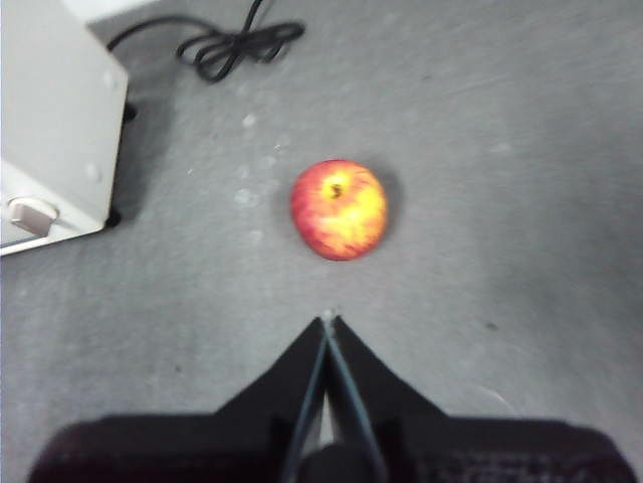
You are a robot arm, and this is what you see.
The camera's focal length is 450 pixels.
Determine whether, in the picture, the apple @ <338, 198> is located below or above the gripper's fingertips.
above
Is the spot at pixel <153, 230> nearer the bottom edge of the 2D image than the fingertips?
no
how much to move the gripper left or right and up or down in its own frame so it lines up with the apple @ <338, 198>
right by 0.7 centimetres; down by 2.1 centimetres
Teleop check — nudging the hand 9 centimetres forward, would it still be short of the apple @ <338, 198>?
yes
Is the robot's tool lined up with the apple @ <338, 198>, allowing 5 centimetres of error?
yes
